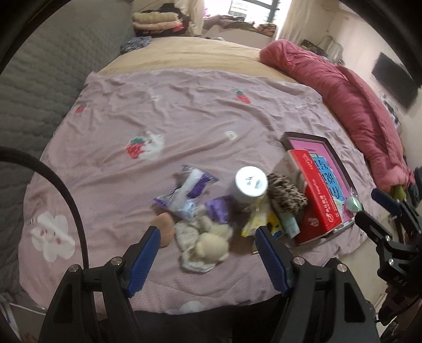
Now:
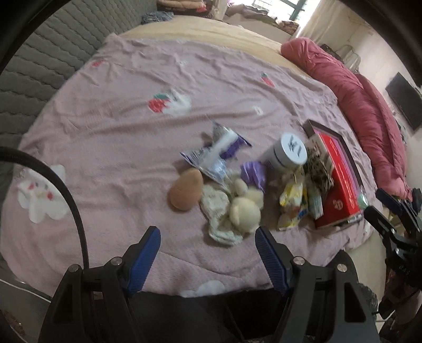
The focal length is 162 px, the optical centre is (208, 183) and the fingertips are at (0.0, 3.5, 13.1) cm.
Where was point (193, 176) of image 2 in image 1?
[162, 220]
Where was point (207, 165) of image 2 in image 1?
[176, 207]
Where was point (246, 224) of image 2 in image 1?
[213, 256]
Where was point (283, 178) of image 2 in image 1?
[244, 210]
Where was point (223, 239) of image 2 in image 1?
[195, 268]
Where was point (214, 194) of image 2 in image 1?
[185, 230]
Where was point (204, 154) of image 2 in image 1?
[173, 198]
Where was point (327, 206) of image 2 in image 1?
[303, 224]
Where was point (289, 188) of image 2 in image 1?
[252, 218]
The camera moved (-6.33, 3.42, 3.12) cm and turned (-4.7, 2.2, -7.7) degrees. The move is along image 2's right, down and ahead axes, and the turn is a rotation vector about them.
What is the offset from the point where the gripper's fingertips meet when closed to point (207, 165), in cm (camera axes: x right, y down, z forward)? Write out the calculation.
Same point in image 1: (176, 207)
Lens distortion: small
Without the rotation = (176, 207) rotated by (4.7, -2.2, 7.7) degrees = (168, 189)
Parallax in x = 168 - 207 = -39 px
Pixels from centre = 168 - 208 = -40 px
Depth = (focal length * move right - pixels from centre * move ahead) / parallax = (162 * (-6.33) - (-40) * 3.12) / (-39) = (-1025.46 - (-124.8)) / (-39) = -900.66 / (-39) = 23.1 cm
Right of the camera: about -0.3 cm
Down from the camera: about -2.6 cm
Offset = (right, down, depth) - fingertips = (-0.3, -2.6, 23.1) - (0.0, 3.5, 13.1) = (-0.3, -6.1, 10.0) cm
Between the fingers? no
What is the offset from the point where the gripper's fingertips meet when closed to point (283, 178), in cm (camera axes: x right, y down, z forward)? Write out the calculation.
Same point in image 1: (244, 210)
Lens distortion: too large to triangulate
Depth by eye: about 23.7 cm
Right of the camera: about 11.7 cm
Down from the camera: about -0.8 cm
Offset = (right, down, depth) - fingertips = (11.7, -0.8, 23.7) - (0.0, 3.5, 13.1) = (11.7, -4.3, 10.6) cm
Between the fingers? no
